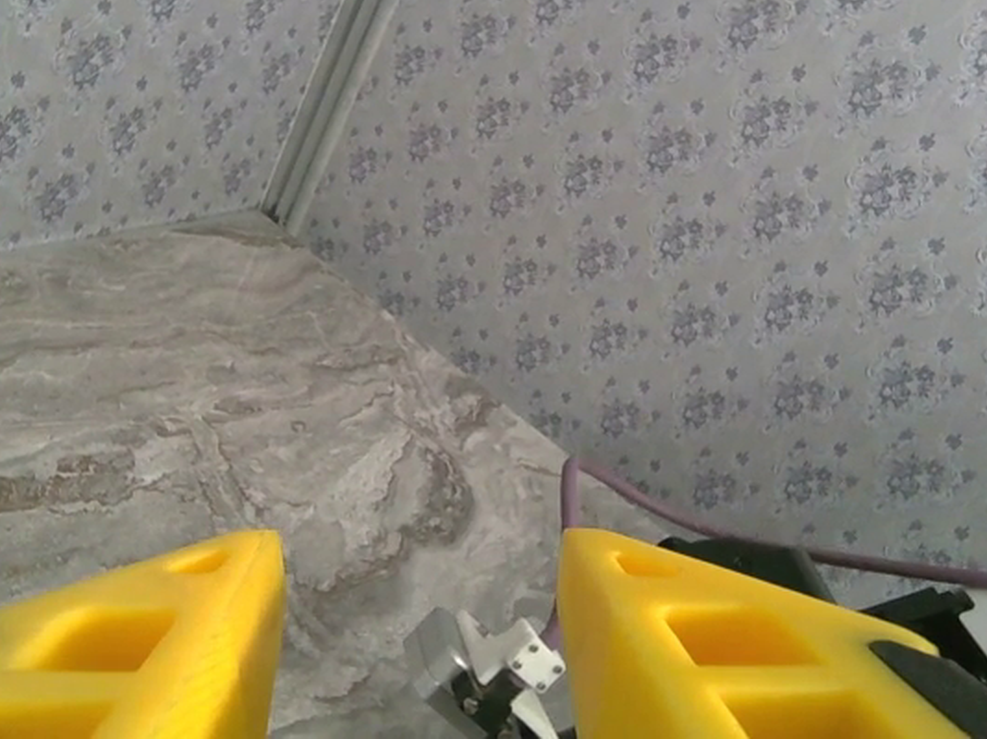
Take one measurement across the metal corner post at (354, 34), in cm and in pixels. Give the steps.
Actual size ≈ 5.9 cm
Endpoints: (331, 25), (380, 45)
Apparent size = √((380 - 331)² + (45 - 25)²) = 53 px
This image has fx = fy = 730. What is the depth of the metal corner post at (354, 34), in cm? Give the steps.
Distance = focal length · actual size / apparent size = 730 · 5.9 / 53 = 81.3 cm
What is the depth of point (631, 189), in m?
0.719
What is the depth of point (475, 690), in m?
0.277
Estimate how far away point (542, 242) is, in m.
0.778
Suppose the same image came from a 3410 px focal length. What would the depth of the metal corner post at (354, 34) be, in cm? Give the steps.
Distance = focal length · actual size / apparent size = 3410 · 5.9 / 53 = 379.6 cm
